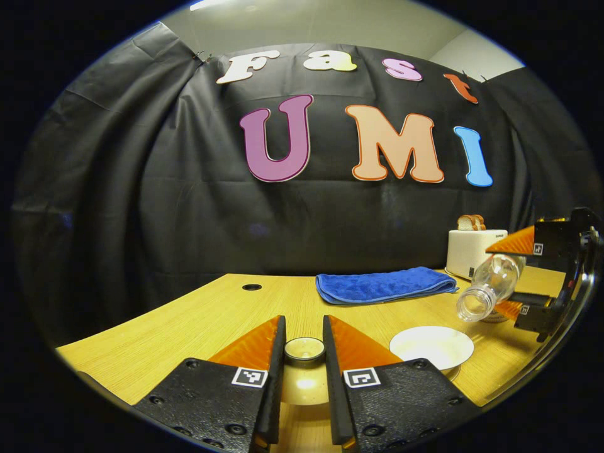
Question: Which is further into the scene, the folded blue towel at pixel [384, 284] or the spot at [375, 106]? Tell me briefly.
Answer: The farther one is the spot at [375, 106].

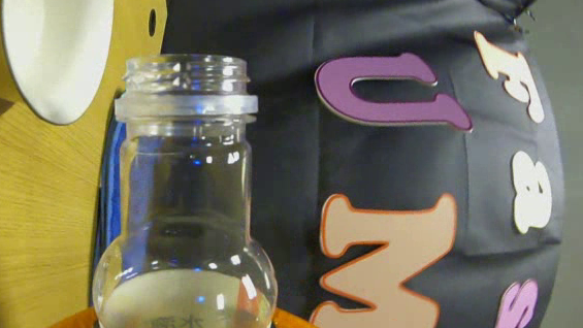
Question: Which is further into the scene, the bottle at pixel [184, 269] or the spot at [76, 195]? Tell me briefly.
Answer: The farther one is the spot at [76, 195].

